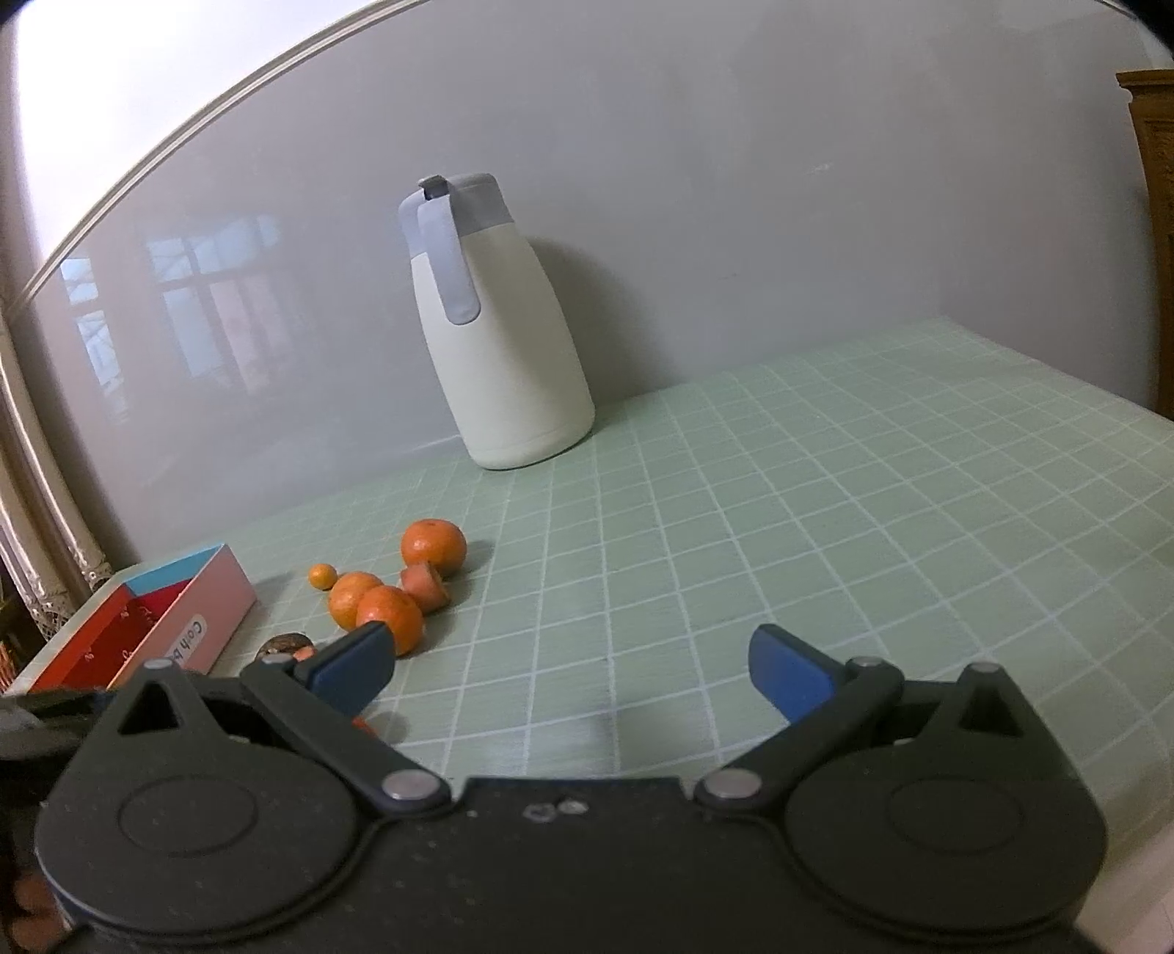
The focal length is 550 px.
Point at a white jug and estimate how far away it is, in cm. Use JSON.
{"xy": [507, 346], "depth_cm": 44.3}
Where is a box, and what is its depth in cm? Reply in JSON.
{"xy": [199, 624], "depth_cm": 33.2}
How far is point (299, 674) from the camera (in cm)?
9.2
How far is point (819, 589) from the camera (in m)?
0.232
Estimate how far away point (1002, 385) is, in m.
0.338
